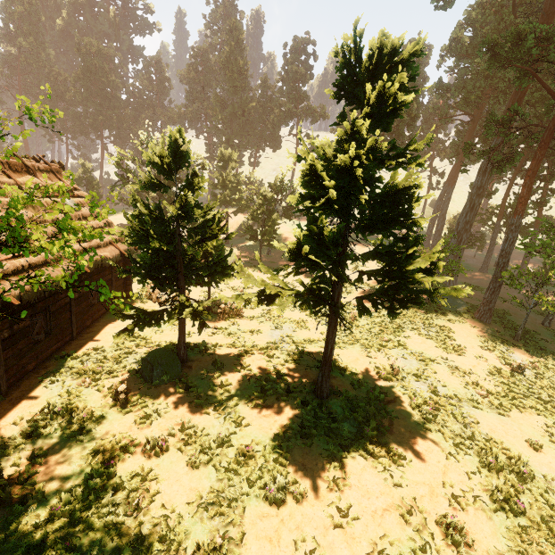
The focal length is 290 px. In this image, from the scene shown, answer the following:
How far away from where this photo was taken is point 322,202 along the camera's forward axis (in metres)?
6.79

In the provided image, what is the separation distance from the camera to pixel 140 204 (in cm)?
875

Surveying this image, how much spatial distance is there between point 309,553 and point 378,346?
999 cm

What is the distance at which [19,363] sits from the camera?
10.2 m

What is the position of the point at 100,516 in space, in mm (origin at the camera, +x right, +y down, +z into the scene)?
(-4096, 5518, 6594)

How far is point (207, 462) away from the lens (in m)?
8.04

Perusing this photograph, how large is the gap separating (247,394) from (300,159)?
27.4 feet

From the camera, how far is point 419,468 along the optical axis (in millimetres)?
8459

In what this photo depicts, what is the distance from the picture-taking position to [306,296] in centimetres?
971

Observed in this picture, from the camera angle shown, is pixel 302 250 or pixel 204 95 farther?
pixel 204 95

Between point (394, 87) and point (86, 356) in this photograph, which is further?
point (86, 356)

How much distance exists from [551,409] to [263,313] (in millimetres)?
14716

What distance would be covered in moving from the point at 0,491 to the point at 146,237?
7.19 metres

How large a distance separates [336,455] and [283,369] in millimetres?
3967

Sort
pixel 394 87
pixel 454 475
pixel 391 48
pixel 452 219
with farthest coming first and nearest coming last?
pixel 452 219, pixel 454 475, pixel 391 48, pixel 394 87

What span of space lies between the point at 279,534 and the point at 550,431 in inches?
415

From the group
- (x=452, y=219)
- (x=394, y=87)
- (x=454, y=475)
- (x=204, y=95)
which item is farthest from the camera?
(x=204, y=95)

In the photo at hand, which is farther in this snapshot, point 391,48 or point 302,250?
point 391,48

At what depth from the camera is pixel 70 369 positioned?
11117 mm

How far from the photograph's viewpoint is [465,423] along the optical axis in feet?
33.6

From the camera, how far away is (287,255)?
703 centimetres

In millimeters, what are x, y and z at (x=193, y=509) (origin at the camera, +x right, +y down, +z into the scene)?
(-2047, 5640, 6935)

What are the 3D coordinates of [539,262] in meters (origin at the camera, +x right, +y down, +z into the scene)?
(40.95, -2.31, 44.91)
